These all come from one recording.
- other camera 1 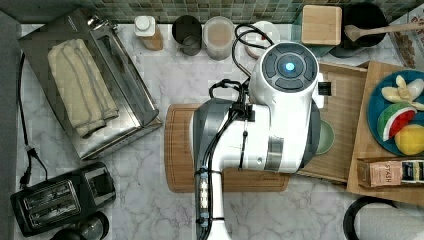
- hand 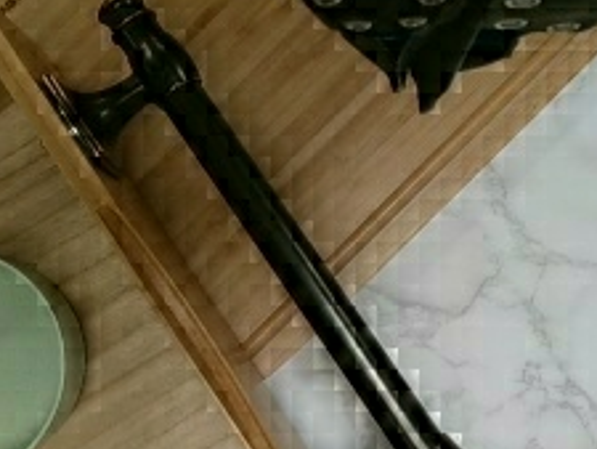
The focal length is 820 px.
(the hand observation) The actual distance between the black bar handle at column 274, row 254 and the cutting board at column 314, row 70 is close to 13.1 cm.
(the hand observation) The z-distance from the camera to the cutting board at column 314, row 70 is 46.0 cm.
